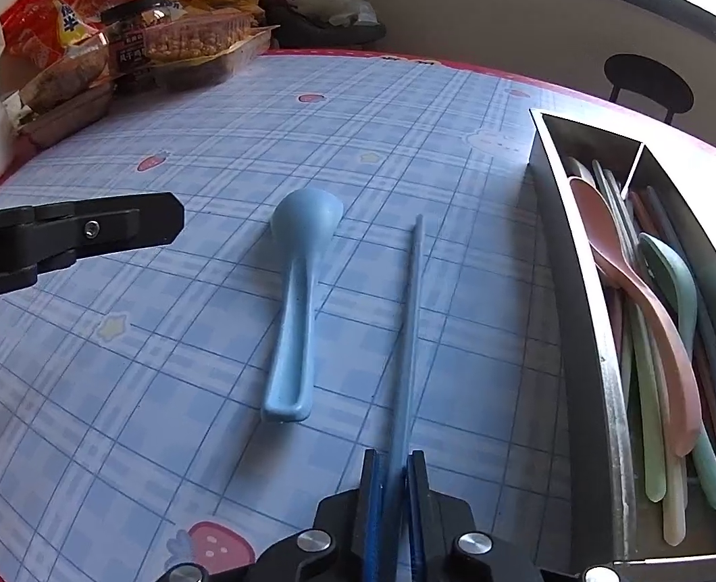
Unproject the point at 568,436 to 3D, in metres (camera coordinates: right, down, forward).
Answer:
(0.077, 0.051, 0.131)

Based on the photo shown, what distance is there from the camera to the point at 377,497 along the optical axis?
9.4cm

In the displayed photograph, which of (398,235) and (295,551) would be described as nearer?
(295,551)

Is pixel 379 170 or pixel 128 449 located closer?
pixel 128 449

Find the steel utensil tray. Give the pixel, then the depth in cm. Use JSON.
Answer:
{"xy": [582, 324], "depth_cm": 13.0}

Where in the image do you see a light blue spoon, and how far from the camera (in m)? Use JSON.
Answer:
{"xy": [296, 283], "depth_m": 0.175}

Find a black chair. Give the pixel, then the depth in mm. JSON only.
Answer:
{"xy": [650, 84], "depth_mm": 761}

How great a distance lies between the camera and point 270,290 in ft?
0.605

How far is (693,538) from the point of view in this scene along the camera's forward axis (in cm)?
9.3

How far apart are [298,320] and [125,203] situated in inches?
3.15

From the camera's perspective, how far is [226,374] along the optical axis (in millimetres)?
153

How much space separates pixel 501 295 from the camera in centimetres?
18.0

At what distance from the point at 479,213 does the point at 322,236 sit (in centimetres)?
9.4

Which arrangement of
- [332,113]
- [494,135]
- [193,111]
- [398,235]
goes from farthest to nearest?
[193,111] > [332,113] > [494,135] > [398,235]

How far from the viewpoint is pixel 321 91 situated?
1.264 feet

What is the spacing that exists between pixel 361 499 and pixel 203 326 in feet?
0.363

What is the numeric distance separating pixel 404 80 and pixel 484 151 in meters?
0.187

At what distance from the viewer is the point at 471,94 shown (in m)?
0.387

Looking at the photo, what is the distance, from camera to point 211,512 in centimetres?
11.5

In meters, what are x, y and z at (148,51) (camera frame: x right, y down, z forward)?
(-0.248, -0.293, 0.387)

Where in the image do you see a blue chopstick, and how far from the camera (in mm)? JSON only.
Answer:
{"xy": [406, 337], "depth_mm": 163}
